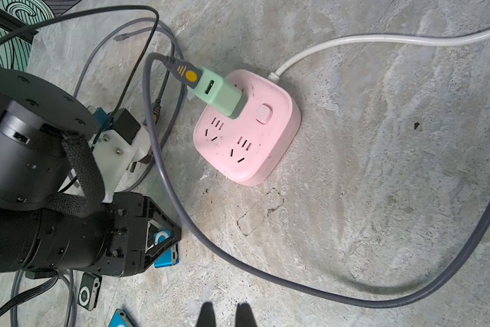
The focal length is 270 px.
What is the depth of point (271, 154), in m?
0.26
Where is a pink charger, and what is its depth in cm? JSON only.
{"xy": [244, 144], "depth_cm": 27.3}
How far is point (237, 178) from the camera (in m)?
0.27
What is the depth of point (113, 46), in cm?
50.2
